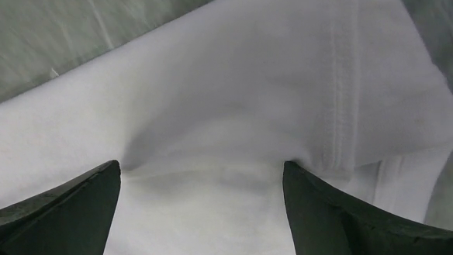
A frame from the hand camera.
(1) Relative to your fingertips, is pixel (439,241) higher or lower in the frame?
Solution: In the frame, pixel (439,241) appears lower than the fingertips.
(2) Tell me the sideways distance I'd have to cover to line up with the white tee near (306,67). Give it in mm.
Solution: My estimate is 44mm to the right.
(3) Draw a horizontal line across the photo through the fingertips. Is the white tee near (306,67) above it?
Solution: Yes.
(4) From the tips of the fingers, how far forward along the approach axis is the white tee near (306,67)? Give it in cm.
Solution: Around 1.9cm to go.
